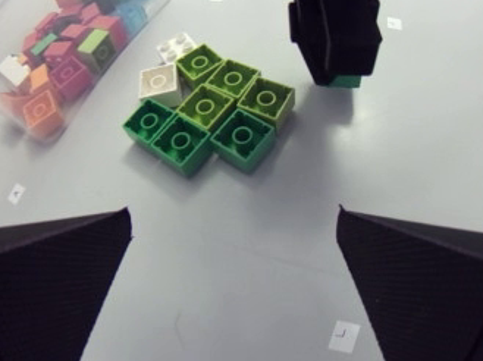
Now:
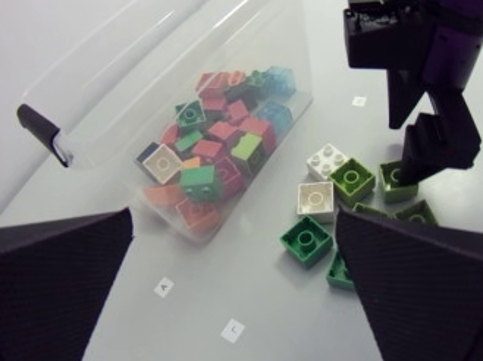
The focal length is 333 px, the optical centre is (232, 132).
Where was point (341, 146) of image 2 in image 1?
[194, 36]
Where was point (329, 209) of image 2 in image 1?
[171, 88]
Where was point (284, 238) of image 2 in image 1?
[127, 125]
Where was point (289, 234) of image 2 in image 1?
[132, 119]
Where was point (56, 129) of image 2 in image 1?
out of view
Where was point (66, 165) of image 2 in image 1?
out of view
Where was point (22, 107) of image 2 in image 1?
out of view
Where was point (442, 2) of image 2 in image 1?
out of view
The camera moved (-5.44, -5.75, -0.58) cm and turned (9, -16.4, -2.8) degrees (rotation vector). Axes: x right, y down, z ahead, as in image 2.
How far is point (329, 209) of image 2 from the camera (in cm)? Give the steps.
Match in image 1: (171, 88)
Lens distortion: small
With the camera's turn undone = (171, 88) rotated by (-9, 16.4, 2.8) degrees = (268, 141)
Shift in y = 141 - 209 = -68 px
Pixels from centre = 141 - 132 = 9 px
Depth = (focal length * move down - pixels from centre * move ahead) / shift = (333 * (-5.75) - 9 * (-0.58)) / (-68) = (-1914.75 - (-5.22)) / (-68) = -1909.53 / (-68) = 28.1 cm
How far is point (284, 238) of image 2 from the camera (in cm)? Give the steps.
Match in image 1: (127, 125)
Lens distortion: too large to triangulate
Estimated depth: about 26.6 cm
